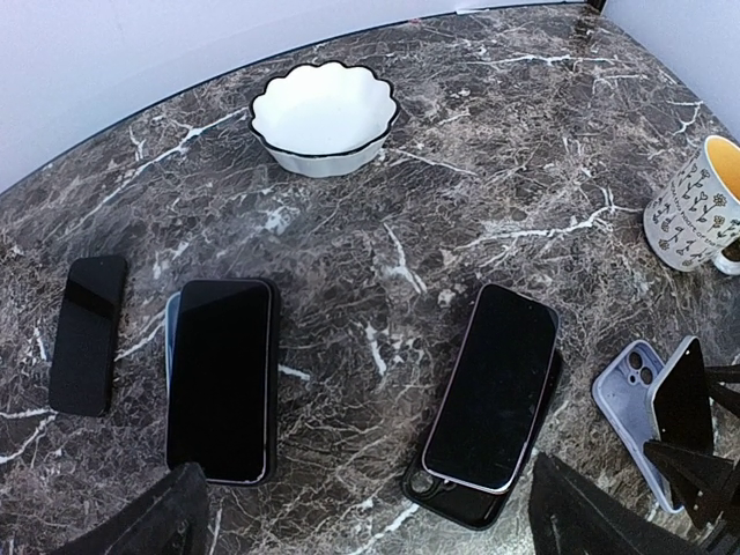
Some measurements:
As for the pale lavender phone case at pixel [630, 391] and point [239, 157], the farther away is point [239, 157].
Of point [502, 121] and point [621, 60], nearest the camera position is point [502, 121].
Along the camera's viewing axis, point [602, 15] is five hundred forty millimetres out.
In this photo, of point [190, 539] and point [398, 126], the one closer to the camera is point [190, 539].
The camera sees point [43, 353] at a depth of two hundred eighty-nine millimetres.
